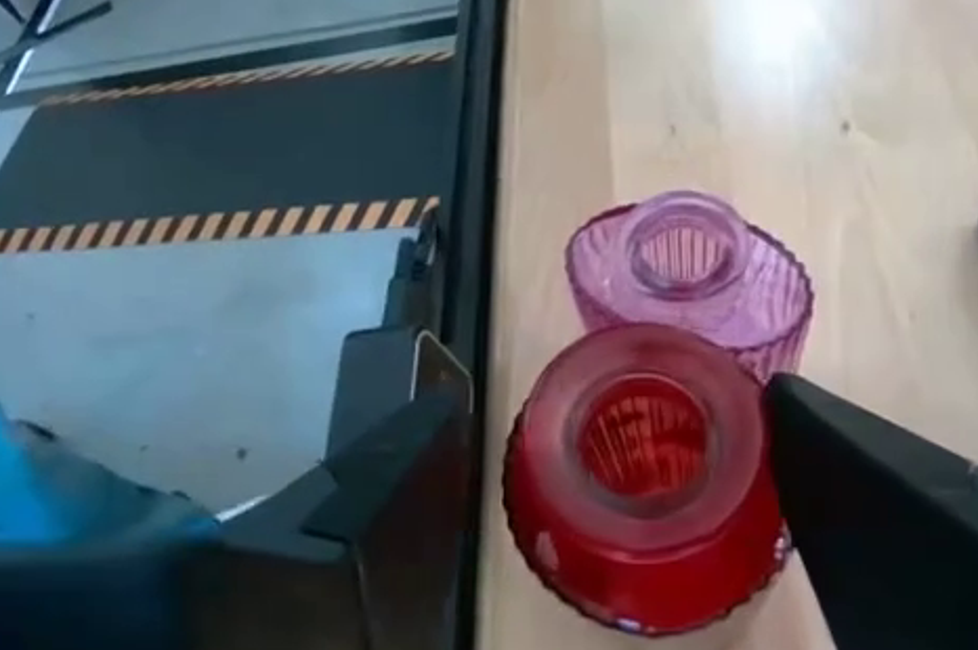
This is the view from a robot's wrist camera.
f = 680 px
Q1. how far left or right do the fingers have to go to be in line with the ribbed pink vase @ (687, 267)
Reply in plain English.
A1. Taken left-right from the claw, the ribbed pink vase @ (687, 267) is located 2.3 centimetres right.

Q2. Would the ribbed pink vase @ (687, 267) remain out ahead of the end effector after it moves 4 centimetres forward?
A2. Yep

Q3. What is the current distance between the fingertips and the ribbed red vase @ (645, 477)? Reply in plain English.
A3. The distance from the fingertips to the ribbed red vase @ (645, 477) is 1.5 centimetres.

